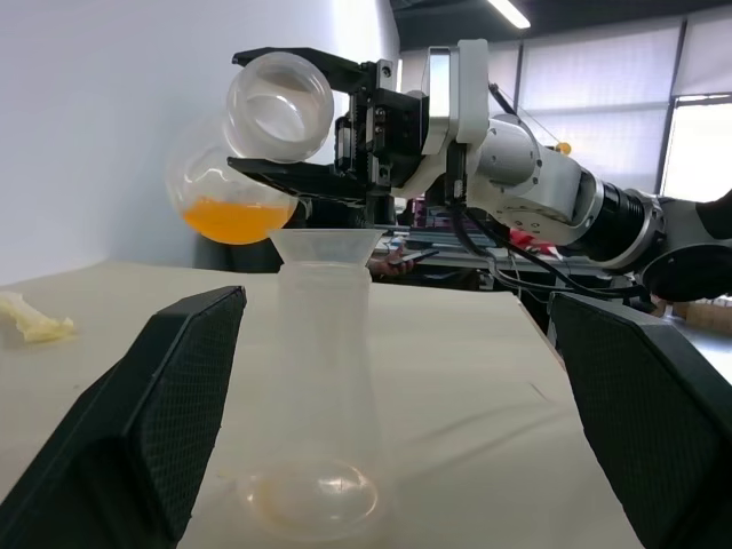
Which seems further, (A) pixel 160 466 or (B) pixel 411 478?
(B) pixel 411 478

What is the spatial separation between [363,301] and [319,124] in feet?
0.308

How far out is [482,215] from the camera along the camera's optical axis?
1.089 ft

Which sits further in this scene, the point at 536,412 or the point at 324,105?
the point at 536,412

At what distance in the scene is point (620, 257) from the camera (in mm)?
333

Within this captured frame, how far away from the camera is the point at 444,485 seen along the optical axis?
0.264m

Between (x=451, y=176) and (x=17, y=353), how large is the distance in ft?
1.414

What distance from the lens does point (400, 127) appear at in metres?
0.235

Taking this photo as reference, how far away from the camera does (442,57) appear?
0.706 feet

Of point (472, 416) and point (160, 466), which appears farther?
point (472, 416)

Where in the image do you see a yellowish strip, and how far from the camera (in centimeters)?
(31,320), 48.1 centimeters

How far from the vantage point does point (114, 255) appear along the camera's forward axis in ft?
2.832

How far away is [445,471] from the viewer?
0.278 m

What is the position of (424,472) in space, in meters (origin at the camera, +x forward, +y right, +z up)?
(0.275, 0.037, -0.121)

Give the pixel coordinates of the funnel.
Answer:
[331, 244]

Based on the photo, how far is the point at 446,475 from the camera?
274 mm

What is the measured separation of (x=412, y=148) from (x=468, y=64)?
0.160 ft

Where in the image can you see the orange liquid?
[235,217]

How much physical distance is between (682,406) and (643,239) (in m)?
0.309

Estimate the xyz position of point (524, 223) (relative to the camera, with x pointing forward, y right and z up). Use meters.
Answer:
(0.327, 0.116, 0.038)

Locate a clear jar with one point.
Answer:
(253, 148)
